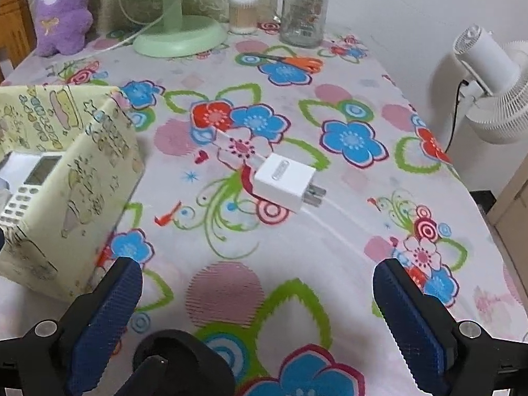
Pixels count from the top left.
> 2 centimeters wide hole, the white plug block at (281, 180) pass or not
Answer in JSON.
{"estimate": false}
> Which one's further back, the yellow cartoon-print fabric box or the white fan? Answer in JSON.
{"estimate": "white fan"}
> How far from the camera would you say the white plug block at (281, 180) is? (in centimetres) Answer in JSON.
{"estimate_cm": 27.6}
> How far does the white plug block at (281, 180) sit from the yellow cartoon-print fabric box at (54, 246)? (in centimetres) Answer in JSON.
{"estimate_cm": 18.6}
